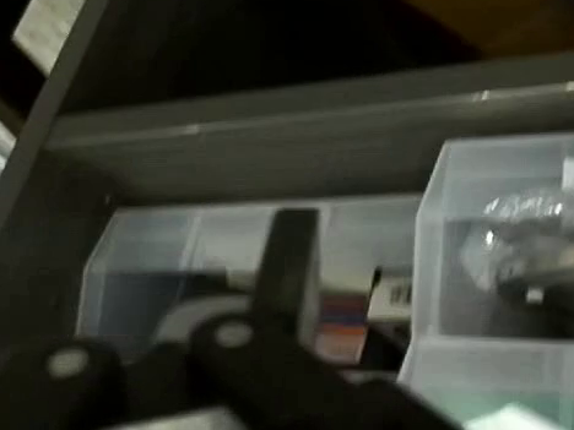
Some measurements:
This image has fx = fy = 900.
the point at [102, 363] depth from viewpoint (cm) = 11
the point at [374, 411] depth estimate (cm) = 9
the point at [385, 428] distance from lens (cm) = 9
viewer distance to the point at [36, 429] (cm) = 10
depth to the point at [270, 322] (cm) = 12
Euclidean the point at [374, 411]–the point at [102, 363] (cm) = 4
